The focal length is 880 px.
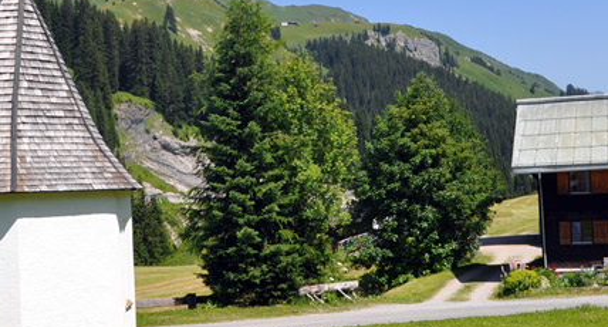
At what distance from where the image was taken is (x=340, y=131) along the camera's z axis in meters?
56.8

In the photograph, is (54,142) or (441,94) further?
(441,94)

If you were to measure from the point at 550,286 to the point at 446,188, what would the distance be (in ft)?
34.0

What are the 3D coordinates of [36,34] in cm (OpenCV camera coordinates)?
(-583, -280, 1879)

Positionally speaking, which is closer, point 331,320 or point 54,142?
point 54,142

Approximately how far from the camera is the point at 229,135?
39565 mm

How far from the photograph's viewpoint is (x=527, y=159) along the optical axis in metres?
45.9

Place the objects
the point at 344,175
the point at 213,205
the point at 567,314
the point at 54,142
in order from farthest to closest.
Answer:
the point at 344,175 > the point at 213,205 > the point at 567,314 > the point at 54,142

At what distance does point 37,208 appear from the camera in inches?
656

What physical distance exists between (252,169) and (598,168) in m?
17.9

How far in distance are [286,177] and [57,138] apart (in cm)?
2270

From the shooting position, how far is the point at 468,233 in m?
48.5

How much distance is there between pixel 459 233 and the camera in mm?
48035

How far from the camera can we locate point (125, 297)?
18.3 m

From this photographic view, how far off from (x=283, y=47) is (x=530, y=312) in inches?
1039

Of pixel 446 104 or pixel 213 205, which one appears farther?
pixel 446 104

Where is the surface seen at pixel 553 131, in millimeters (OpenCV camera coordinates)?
(13472, -1751, 48036)

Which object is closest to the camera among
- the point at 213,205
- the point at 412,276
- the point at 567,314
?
the point at 567,314

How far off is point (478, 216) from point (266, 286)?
16.0 m

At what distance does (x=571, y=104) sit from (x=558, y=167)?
6.70 m

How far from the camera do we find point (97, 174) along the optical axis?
17458mm

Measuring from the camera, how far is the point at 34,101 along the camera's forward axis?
58.6 ft

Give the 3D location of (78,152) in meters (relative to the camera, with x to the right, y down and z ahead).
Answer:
(-4.59, -0.22, 17.68)
